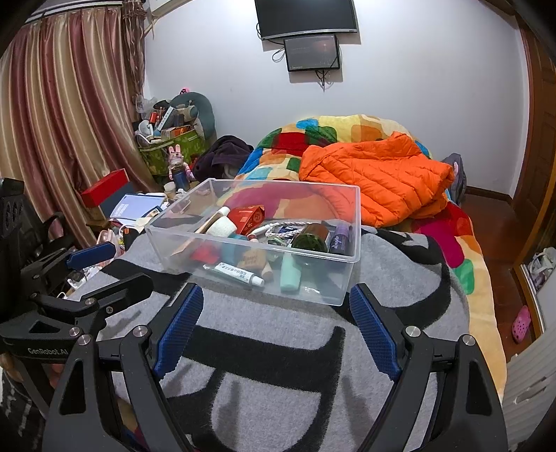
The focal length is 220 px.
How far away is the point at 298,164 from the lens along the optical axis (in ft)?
2.601

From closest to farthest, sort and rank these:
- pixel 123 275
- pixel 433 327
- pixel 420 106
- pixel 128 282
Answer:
pixel 128 282, pixel 433 327, pixel 123 275, pixel 420 106

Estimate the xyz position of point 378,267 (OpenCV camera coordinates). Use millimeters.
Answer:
(129, 53, 254)

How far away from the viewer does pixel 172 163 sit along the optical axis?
3.807 feet

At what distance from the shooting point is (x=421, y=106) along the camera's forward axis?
1.239 m

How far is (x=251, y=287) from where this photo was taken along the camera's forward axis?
244 mm

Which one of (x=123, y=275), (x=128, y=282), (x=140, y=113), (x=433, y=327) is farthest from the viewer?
(x=140, y=113)

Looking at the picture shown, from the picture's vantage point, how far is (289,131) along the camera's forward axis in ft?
2.931

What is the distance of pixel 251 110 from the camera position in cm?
169.6

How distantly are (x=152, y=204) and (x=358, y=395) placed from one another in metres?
1.007

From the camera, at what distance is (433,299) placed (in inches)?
7.72

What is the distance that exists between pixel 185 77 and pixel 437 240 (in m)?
2.253

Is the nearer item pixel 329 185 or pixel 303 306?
pixel 303 306

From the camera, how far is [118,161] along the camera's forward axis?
57.79 inches

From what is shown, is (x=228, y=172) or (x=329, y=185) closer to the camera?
(x=329, y=185)

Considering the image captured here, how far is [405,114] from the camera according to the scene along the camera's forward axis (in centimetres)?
134.0

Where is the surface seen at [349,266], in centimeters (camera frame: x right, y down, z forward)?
(6.2, 3.5, 18.0)

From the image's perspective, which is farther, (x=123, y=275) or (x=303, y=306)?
(x=123, y=275)

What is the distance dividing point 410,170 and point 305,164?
0.349 metres

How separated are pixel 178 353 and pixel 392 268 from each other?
25.3cm

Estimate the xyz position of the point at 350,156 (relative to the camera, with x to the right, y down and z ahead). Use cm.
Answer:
(21.9, -20.8, 60.3)

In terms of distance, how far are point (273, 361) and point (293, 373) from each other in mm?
22

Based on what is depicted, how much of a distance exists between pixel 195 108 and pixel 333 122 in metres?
1.381
